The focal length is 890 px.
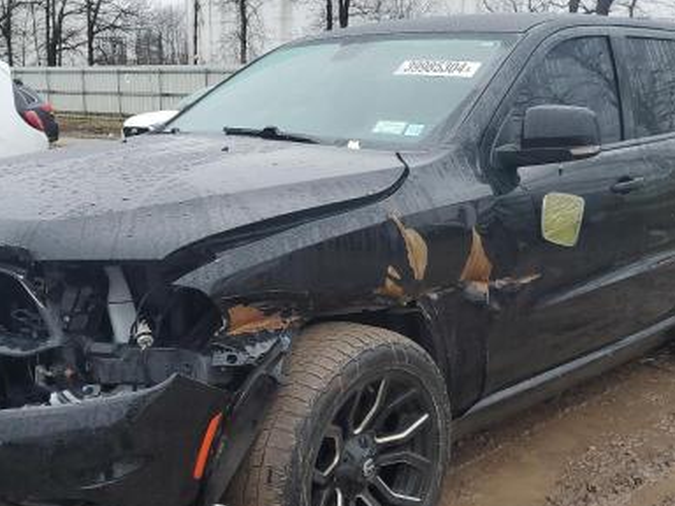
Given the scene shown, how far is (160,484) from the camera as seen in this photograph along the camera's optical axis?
2.13 m

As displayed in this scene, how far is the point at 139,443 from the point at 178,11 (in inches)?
2495

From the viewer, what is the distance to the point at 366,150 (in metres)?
3.05

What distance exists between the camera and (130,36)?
51.5 meters

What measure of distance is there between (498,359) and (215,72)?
24.9m

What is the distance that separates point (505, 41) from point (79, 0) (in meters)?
50.6

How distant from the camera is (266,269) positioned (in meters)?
2.33

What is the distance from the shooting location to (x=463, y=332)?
2973mm

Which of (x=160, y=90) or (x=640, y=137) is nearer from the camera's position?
(x=640, y=137)

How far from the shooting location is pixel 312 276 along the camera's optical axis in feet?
8.05

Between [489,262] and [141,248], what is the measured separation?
131 cm

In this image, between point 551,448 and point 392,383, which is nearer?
point 392,383

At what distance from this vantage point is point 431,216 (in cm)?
281

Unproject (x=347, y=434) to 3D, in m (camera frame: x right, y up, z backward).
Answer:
(0.03, -0.53, -2.59)

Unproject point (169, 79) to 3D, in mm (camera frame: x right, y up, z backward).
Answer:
(-5398, 5546, -28856)

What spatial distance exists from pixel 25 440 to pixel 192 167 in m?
1.03

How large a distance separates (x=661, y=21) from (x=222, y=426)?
330 centimetres

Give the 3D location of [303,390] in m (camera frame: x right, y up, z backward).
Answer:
(-0.09, -0.37, -2.37)

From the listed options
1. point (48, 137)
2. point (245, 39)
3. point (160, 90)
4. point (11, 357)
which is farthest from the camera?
point (245, 39)

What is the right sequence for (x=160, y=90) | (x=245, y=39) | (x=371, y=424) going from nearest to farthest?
1. (x=371, y=424)
2. (x=160, y=90)
3. (x=245, y=39)

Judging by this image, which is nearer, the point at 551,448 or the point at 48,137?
the point at 551,448

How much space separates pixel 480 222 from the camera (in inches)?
117

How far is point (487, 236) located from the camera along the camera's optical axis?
300cm
